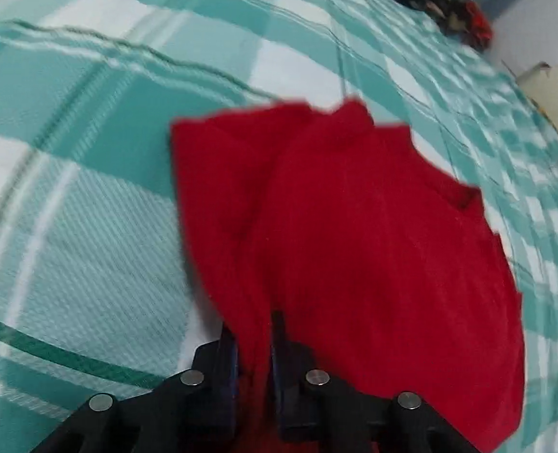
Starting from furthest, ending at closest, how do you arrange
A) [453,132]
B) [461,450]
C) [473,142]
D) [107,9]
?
[473,142] → [453,132] → [107,9] → [461,450]

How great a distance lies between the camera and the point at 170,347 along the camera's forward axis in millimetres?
99

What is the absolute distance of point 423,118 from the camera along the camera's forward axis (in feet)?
1.08

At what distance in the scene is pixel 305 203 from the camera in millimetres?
141

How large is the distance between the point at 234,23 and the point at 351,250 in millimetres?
219

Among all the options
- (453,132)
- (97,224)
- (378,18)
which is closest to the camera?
(97,224)

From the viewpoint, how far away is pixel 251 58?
20.2cm

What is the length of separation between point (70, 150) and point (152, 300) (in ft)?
0.27

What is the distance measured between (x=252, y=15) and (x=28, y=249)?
0.913 ft

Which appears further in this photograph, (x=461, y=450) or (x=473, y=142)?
(x=473, y=142)

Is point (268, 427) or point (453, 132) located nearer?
point (268, 427)

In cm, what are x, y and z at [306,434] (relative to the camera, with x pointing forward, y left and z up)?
(6.4, -0.9, -5.4)

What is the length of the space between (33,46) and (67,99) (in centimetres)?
7.4

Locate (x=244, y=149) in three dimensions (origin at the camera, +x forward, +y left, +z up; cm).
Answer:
(14.6, 1.7, 3.9)

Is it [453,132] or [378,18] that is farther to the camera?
[378,18]

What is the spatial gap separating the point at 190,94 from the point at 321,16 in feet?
0.95

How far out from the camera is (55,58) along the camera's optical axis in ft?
0.41

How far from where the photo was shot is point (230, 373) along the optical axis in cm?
8.1

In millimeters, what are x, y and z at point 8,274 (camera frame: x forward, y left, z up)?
(79, 104, -17)

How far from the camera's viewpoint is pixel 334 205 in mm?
147

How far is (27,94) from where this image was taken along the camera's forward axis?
107 millimetres

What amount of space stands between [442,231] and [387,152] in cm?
7.6

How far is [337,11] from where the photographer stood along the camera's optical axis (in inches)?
15.04
